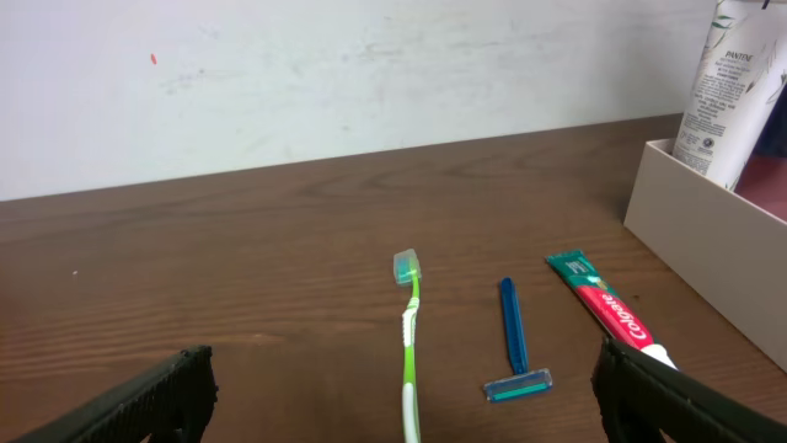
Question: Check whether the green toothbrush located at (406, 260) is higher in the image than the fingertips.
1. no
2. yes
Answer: 2

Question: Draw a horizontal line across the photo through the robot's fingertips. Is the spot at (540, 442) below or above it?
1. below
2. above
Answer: 1

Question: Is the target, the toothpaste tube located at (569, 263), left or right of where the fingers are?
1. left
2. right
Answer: 2

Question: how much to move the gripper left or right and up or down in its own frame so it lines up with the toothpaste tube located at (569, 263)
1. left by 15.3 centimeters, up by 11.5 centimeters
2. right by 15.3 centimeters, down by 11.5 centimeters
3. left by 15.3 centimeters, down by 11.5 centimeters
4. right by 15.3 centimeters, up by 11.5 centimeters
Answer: 2

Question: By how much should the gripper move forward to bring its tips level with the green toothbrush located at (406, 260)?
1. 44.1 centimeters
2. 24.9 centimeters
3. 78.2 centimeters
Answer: 2

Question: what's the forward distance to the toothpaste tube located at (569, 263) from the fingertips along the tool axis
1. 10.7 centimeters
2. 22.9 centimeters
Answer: 2

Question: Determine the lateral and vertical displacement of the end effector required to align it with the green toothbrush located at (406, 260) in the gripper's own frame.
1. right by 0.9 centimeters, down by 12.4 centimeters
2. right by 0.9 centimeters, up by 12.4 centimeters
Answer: 1

